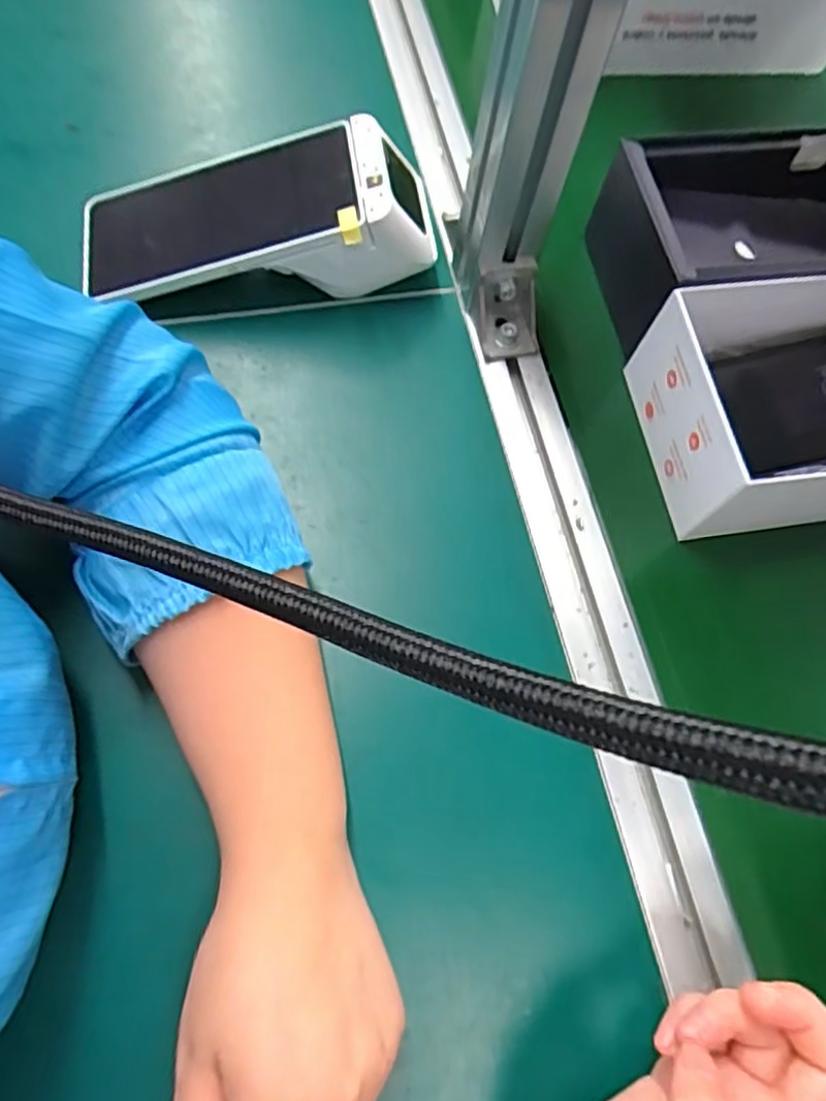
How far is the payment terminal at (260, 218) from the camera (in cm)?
41.1
